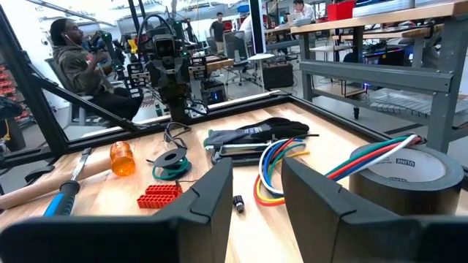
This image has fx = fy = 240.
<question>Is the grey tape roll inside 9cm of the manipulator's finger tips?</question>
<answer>Nope</answer>
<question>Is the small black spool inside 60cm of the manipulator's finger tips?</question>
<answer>Yep</answer>
